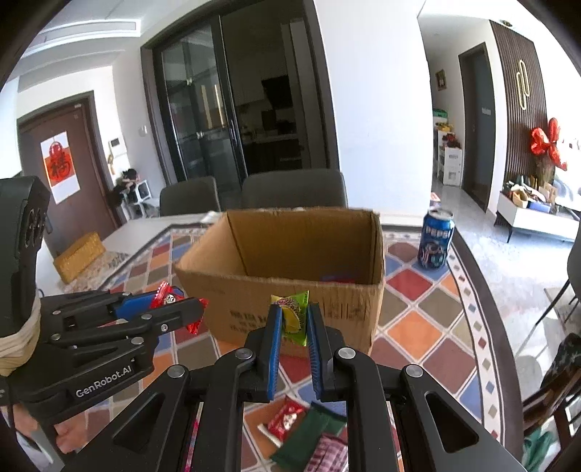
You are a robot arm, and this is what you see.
Quick one: the dark green packet at [308, 436] or the table at [428, 326], which is farther out from the camera? The table
The green candy at [295, 319] to the blue can at [435, 239], how far? A rough figure will do. Approx. 343 mm
How far is it from the dark green packet at [308, 436] over to the table at [428, 326]? A rough figure will do. Approx. 226 mm
Let me know the depth of the spot at [378, 302]. A rough figure will do. Approx. 179 mm
Which one is more in the foreground, the spot at [416, 184] or the red packet at [284, 421]? The red packet at [284, 421]
Depth comparison between the blue can at [435, 239] and the spot at [223, 322]: which is farther? The blue can at [435, 239]
what depth is the spot at [275, 116] at
A rough figure will do. Approx. 3109 mm
What's the distance from my viewpoint to the green candy at [295, 319]? A rough figure will do. Approx. 112 mm
